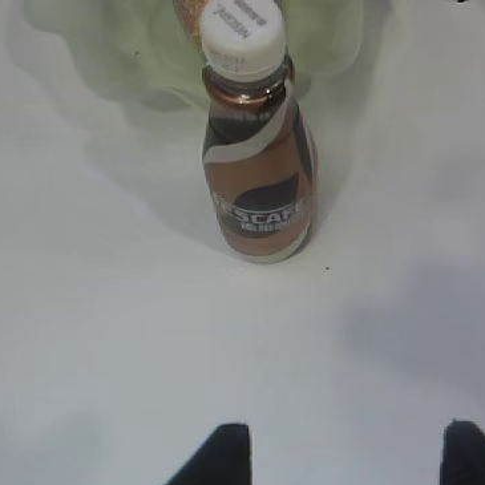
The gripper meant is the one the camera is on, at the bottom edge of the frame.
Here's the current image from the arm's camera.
Estimate the distance between the fingertips and the coffee bottle. I need it in cm. Tell me briefly. 19.9 cm.
